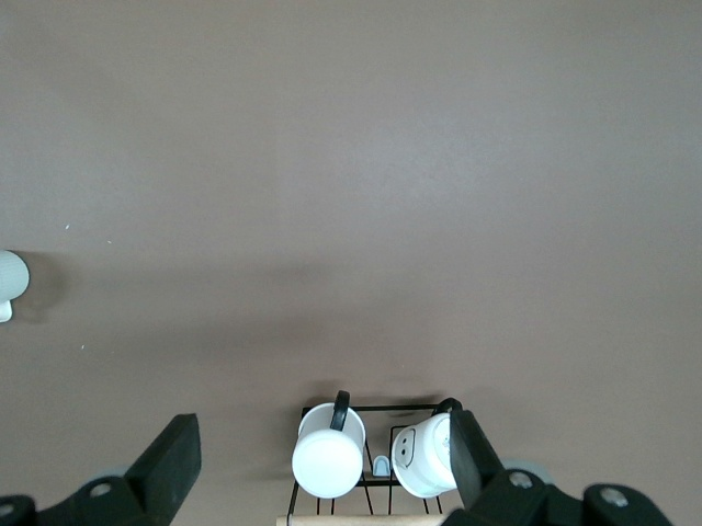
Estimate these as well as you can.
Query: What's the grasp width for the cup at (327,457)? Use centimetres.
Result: About 8.0 cm.
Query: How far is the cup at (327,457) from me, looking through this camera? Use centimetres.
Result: About 51.1 cm.
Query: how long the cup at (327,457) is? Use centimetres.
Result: About 11.6 cm.
